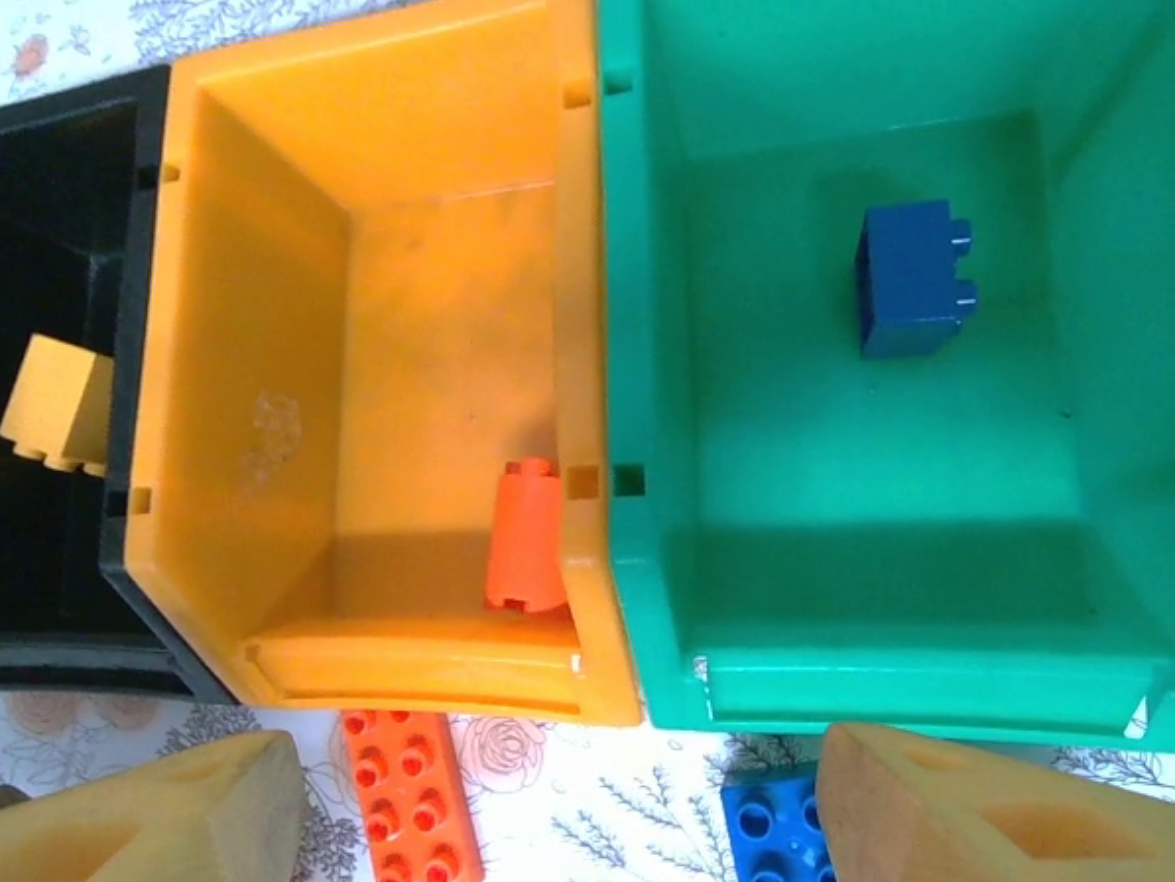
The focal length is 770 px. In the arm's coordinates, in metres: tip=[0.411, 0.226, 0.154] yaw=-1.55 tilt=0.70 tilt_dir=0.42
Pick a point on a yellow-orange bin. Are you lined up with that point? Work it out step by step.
Yellow-orange bin: at (376, 327)
Spot straight below the gripper: (679, 694)
Error right in the image ≈ -0.105 m
Error up in the image ≈ 0.118 m
Image right, in the arm's axes = (cos(yaw), sin(yaw)) = (cos(-1.55), sin(-1.55)) = (0.021, -1.000)
Image up, in the arm's axes = (-sin(yaw), cos(yaw)) = (1.000, 0.021)
Move = error right · image right + error up · image up = -0.105 · (0.021, -1.000) + 0.118 · (1.000, 0.021) = (0.116, 0.107) m
Goal = tip + move = (0.411, 0.226) + (0.116, 0.107) = (0.527, 0.333) m
Length of the move = √(0.116² + 0.107²) = 0.158 m
Lined up (within 0.02 m)? 0.158 ≥ 0.02, so no
